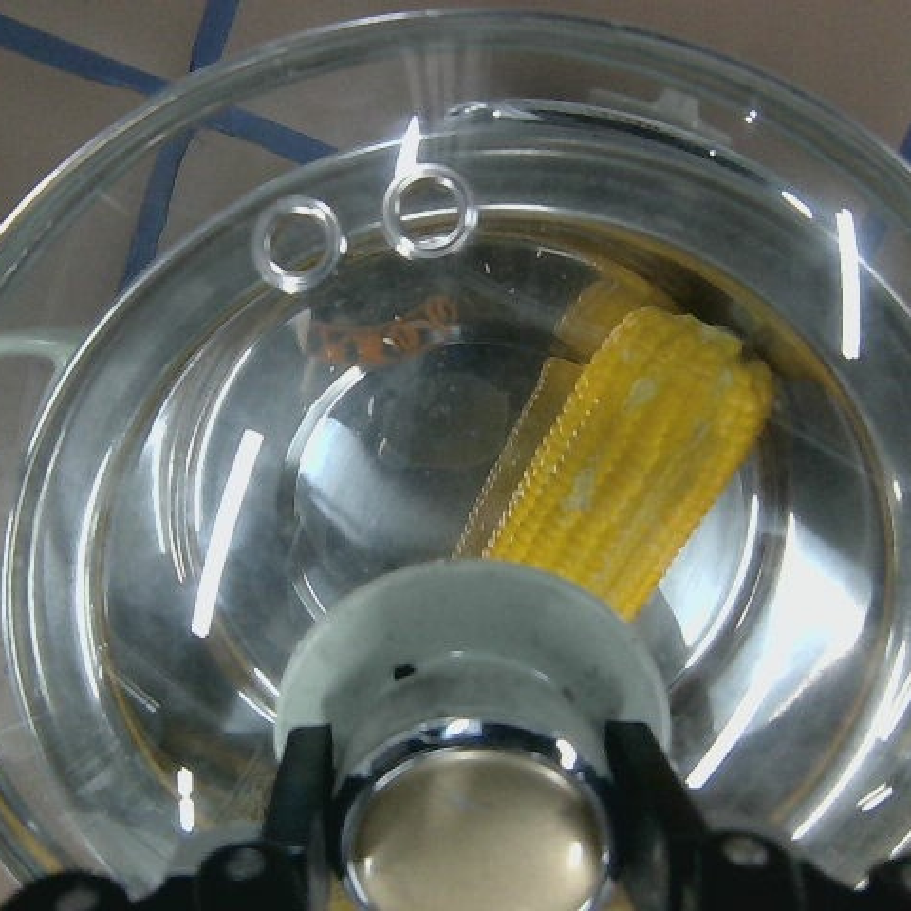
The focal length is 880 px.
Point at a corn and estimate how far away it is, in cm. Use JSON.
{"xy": [667, 409], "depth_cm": 23.8}
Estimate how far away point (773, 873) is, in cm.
10.6
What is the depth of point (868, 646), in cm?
24.2
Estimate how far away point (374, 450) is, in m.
0.301
